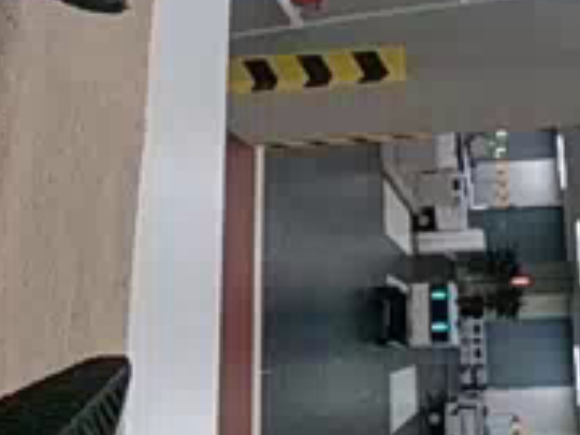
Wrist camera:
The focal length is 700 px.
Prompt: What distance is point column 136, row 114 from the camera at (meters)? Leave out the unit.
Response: 0.53

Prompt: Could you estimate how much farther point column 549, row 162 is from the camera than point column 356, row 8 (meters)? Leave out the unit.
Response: 8.54

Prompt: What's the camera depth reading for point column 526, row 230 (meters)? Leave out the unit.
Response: 10.88

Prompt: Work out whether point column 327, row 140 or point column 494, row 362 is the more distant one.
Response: point column 494, row 362

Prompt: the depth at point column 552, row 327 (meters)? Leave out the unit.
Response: 10.56

